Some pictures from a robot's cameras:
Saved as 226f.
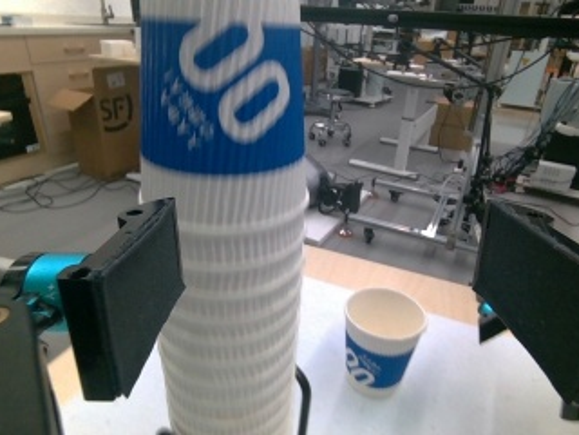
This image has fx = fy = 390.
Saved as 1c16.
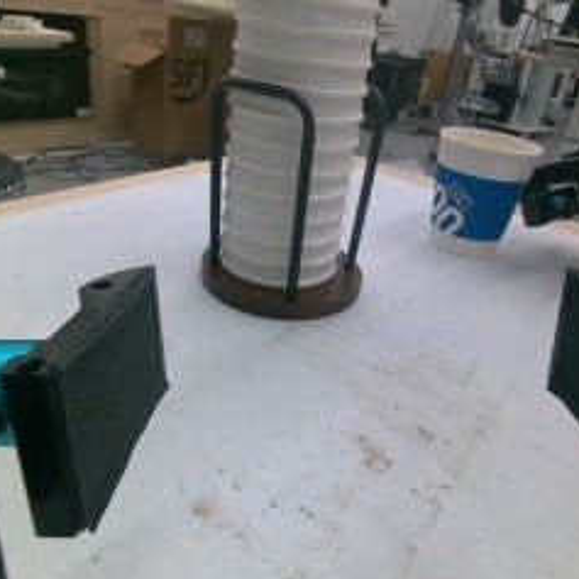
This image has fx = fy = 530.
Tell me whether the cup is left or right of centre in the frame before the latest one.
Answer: right
